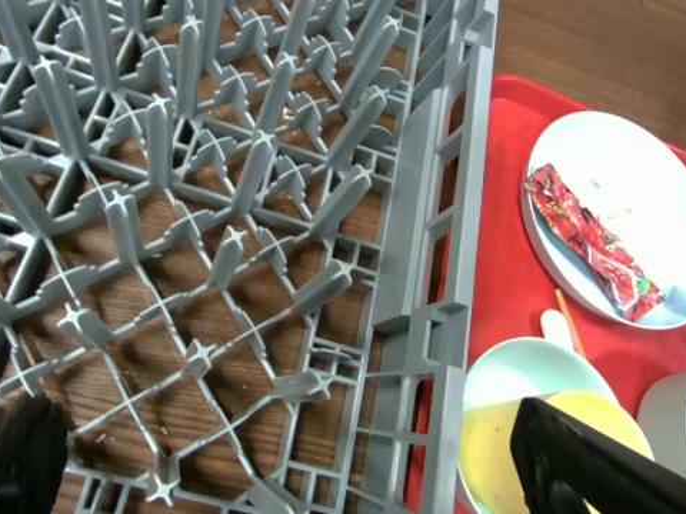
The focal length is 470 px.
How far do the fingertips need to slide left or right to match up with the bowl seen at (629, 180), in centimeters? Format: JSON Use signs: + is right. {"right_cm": 29.7}
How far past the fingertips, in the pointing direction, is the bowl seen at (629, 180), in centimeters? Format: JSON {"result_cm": 32.0}
